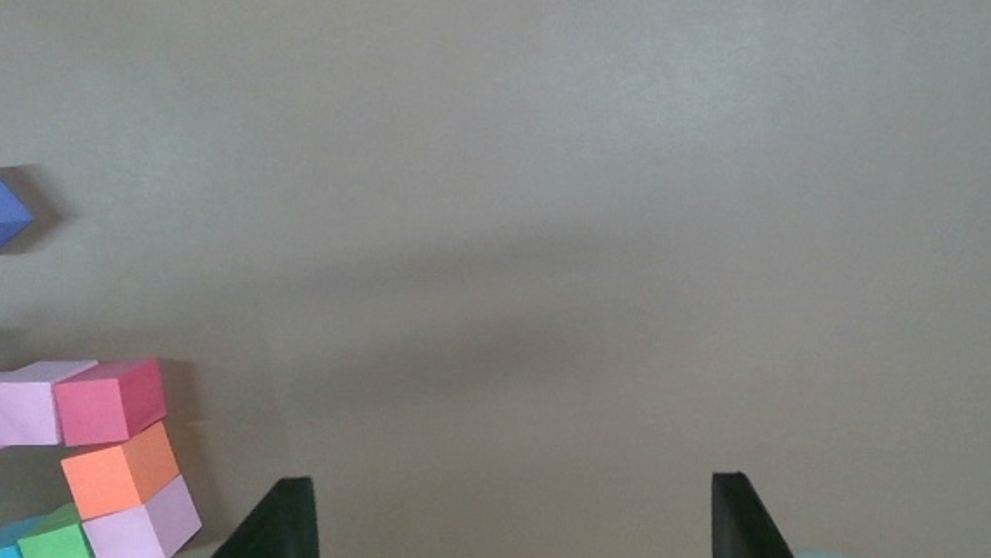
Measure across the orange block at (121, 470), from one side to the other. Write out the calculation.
Physical span ≈ 6.0 cm
Edges: (112, 445), (135, 505)
Span in pixels = √((135 - 112)² + (505 - 445)²) = 64 px
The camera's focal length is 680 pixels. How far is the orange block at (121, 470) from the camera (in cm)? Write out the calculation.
Distance = focal length · physical span / span in pixels = 680 · 6.0 / 64 = 63.8 cm
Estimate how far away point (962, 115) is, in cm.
59.9
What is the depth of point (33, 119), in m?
0.630
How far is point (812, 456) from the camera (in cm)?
64.7
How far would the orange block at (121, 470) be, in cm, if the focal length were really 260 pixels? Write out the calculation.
Distance = focal length · physical span / span in pixels = 260 · 6.0 / 64 = 24.4 cm
